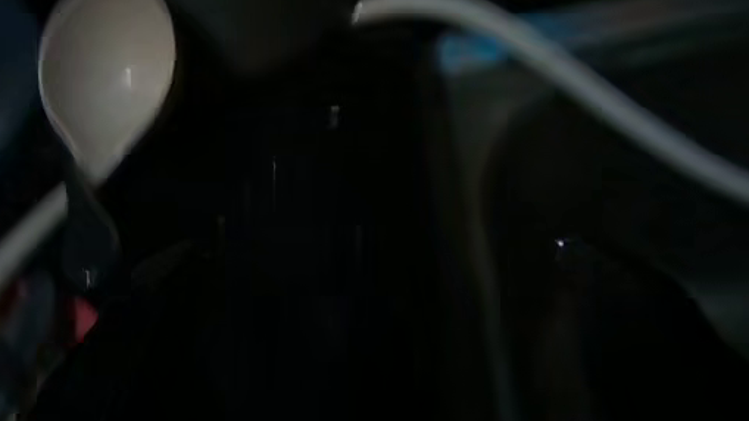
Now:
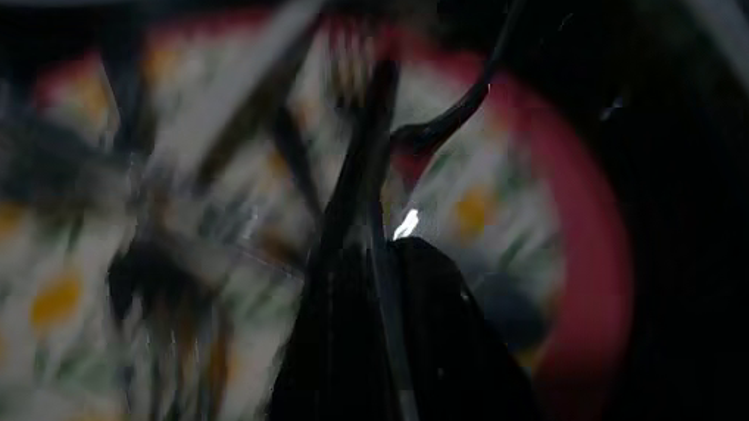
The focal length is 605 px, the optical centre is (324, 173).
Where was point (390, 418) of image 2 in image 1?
on the gripper
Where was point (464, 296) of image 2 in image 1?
on the gripper
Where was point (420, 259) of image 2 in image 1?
on the gripper
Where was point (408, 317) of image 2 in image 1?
on the gripper
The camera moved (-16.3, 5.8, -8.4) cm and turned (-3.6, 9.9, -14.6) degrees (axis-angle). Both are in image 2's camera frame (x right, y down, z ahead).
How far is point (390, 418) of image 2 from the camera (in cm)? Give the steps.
Match in image 1: it moves with the camera, so can't triangulate
Depth ≈ 7.0 cm
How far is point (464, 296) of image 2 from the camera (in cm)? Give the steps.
Match in image 1: it moves with the camera, so can't triangulate
Depth ≈ 8.5 cm
